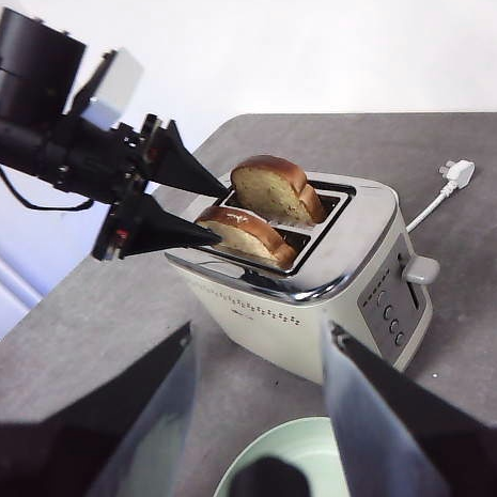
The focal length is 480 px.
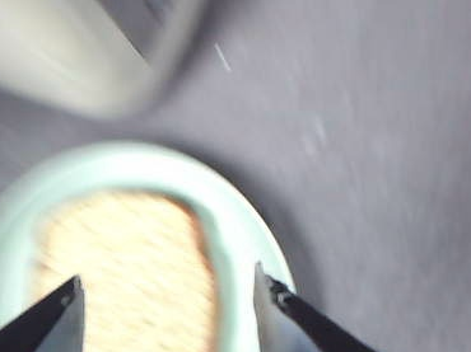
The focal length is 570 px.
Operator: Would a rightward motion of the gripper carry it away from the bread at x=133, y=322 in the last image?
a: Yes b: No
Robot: a: Yes
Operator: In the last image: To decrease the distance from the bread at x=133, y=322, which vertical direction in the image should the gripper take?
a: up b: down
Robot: b: down
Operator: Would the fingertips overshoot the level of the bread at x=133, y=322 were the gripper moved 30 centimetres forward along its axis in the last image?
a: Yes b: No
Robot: a: Yes
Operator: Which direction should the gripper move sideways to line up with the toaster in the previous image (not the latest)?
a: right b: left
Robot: a: right
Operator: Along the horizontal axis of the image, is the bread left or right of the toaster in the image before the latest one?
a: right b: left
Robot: b: left
